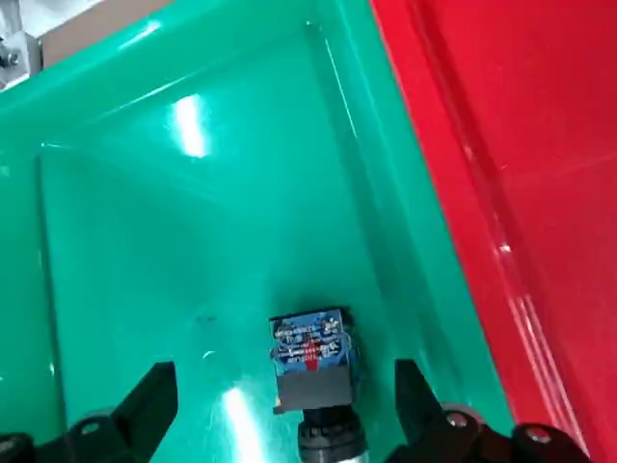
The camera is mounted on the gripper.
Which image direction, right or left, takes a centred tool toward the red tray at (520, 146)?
right
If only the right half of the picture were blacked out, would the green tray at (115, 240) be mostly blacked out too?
no
